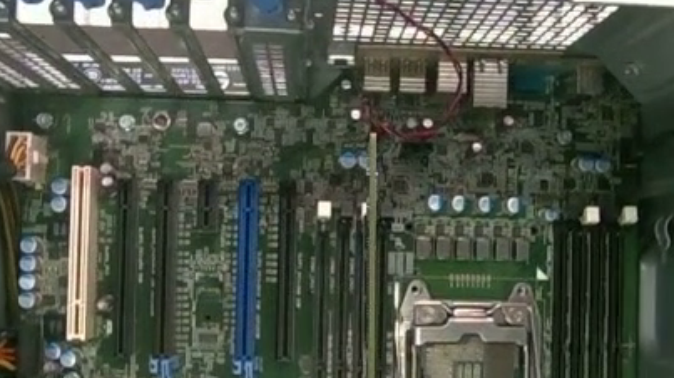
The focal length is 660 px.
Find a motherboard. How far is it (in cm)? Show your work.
Location: (208, 243)
Edges: (41, 351), (637, 311)
Size in pixels = √((637 - 41)² + (351 - 311)²) = 597 px
True size ≈ 30.7 cm
Distance from the camera = focal length × true size / size in pixels = 660 × 30.7 / 597 = 33.9 cm
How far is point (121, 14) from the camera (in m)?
0.231
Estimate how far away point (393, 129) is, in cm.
34.1
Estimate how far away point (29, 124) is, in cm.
33.5
